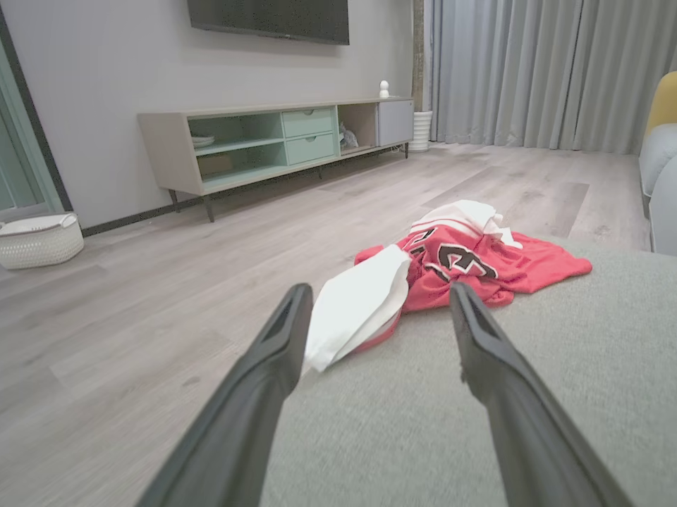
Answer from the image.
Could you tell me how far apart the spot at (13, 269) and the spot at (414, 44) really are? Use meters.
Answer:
roughly 3.17 meters
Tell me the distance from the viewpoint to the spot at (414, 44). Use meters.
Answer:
I'd say 3.04 meters.
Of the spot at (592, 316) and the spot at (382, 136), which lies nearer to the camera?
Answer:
I'd say the spot at (592, 316).
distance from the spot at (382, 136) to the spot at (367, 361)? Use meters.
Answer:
Roughly 2.62 meters.
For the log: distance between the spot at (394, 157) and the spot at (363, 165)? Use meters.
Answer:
Close to 0.45 meters.
